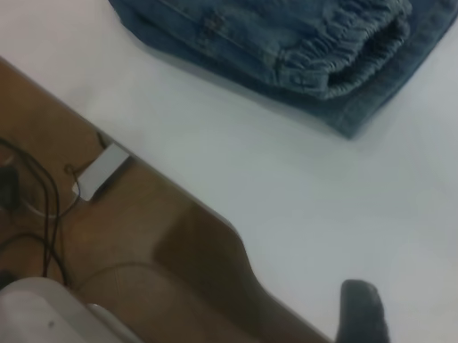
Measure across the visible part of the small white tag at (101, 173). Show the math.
Real span ~ 6.2 cm
Edge pixels: (90, 163), (108, 179)
Span in pixels = sqrt((108 - 90)**2 + (179 - 163)**2) = 24 px
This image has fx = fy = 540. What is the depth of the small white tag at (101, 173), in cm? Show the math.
Depth = focal length * real span / span in pixels = 540 * 6.2 / 24 = 139.5 cm
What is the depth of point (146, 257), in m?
1.258
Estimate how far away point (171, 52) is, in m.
0.464
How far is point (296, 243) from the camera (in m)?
0.405
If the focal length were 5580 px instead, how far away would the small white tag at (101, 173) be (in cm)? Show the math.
Depth = focal length * real span / span in pixels = 5580 * 6.2 / 24 = 1441.5 cm
